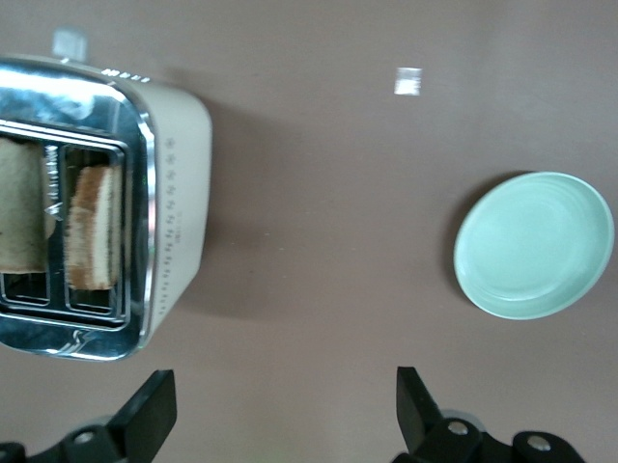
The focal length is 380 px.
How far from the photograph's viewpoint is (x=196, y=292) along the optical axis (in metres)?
0.51

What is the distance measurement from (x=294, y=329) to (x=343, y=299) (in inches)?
3.23

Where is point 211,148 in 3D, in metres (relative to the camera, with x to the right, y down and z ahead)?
(-0.121, -0.106, 0.453)

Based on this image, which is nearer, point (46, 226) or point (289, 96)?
point (46, 226)

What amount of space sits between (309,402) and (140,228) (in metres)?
0.40

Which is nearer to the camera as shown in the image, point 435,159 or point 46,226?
point 46,226

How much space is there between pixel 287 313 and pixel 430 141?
0.966ft

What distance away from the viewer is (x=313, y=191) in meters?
0.47

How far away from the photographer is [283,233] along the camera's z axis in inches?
19.17

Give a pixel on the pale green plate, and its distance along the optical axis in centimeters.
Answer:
(534, 246), 48.6 centimeters

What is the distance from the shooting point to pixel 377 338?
536mm

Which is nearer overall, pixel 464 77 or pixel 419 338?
pixel 464 77

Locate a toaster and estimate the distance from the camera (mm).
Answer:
(179, 212), 347 mm

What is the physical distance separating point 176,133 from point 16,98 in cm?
10.9

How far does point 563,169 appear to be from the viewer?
0.46 metres

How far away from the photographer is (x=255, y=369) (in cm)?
55.2

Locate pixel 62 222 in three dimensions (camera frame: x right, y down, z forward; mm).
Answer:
(-199, -11, 295)

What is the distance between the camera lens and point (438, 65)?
1.396 ft

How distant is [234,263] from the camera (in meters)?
0.50
